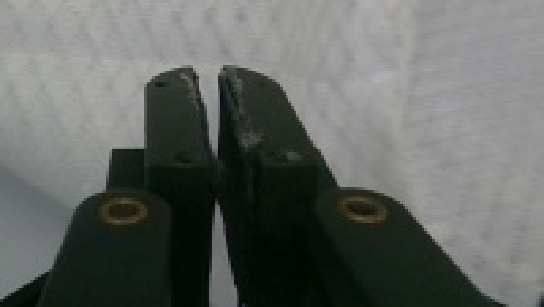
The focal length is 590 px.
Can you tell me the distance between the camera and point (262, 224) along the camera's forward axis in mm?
79

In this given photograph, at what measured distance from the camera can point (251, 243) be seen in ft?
0.261

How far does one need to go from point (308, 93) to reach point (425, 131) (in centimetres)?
2.9

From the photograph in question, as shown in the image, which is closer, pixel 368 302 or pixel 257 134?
pixel 368 302

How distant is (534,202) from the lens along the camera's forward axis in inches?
5.59

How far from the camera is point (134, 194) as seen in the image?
74 millimetres

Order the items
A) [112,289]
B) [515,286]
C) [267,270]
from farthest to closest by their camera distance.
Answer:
[515,286]
[267,270]
[112,289]

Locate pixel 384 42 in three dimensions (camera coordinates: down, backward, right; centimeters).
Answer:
(-2.9, -15.7, 2.8)

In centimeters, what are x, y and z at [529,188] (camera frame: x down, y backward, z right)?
(0.7, -14.3, 5.6)

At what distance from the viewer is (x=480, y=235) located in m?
0.140

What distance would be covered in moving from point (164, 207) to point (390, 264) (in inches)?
1.04

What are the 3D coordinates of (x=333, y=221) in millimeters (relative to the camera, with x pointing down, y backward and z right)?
(8, -73, 7)

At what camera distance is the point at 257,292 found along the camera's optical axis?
0.081m

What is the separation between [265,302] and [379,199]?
0.81 inches

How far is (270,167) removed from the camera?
0.077 m

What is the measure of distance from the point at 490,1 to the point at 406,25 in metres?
0.022

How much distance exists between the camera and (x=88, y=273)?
0.199 feet

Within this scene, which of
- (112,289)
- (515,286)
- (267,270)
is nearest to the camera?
(112,289)

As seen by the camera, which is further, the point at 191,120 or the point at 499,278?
the point at 499,278

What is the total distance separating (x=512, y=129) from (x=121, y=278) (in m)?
0.114

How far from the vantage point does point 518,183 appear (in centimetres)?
14.4

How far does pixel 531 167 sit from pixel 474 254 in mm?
25

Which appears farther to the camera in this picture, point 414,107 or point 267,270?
point 414,107
